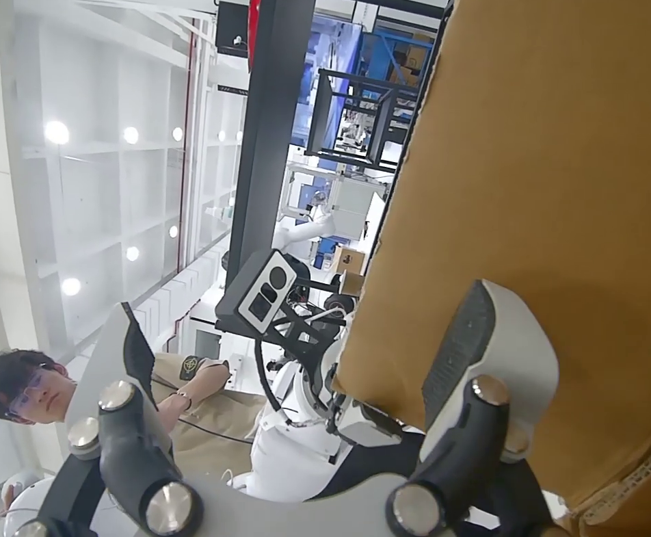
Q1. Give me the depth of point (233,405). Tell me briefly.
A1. Along the camera's viewing axis, point (233,405) is 866mm out.

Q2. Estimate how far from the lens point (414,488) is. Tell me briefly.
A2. From the lens, point (414,488) is about 58mm away.

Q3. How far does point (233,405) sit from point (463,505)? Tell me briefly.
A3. As the crow flies, point (463,505) to point (233,405) is 914mm.

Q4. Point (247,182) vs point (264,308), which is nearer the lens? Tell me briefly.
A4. From the camera's viewpoint, the closer of point (247,182) and point (264,308) is point (264,308).

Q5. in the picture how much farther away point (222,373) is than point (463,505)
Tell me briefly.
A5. Point (222,373) is more remote from the camera than point (463,505) by 839mm.

